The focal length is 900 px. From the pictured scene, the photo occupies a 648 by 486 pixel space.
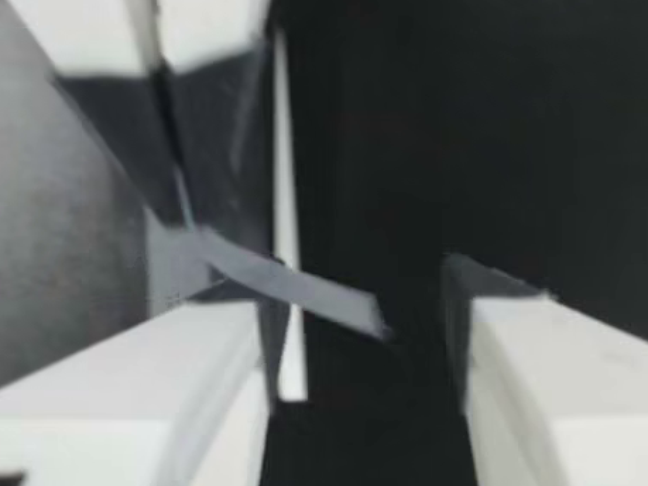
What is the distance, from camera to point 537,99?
32.4cm

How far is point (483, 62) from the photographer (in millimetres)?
323

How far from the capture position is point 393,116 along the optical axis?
32.8 cm

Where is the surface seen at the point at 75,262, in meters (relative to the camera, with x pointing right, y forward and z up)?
(-0.093, 0.341, -0.007)

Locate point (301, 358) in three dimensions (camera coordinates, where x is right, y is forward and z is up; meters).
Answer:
(-0.009, 0.346, -0.044)

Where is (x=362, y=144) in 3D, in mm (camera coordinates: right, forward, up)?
(14, 331, 36)

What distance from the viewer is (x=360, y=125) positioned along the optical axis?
0.330 metres

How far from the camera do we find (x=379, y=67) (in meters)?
0.326

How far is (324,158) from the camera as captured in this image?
333 mm

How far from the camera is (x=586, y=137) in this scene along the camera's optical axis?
325 millimetres

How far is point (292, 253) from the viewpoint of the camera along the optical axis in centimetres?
34.0

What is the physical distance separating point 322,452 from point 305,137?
0.404 feet

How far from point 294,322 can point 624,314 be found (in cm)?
12.5

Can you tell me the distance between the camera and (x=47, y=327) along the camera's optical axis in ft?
1.133

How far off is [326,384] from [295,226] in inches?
2.48

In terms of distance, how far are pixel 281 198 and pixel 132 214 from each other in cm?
5.6

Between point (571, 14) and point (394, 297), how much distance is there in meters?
0.119

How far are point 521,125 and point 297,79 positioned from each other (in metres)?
0.083
